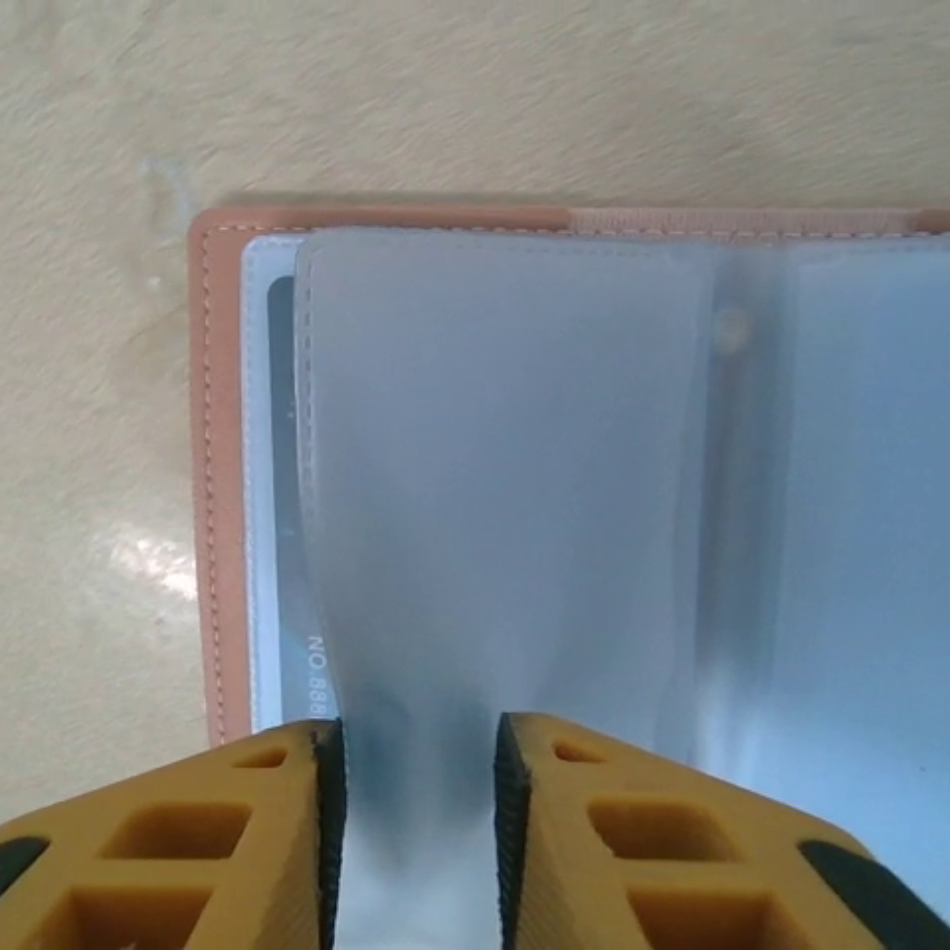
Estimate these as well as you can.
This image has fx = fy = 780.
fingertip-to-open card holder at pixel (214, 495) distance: 6.1 cm.
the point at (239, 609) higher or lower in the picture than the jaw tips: Higher.
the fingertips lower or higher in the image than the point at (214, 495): Lower.
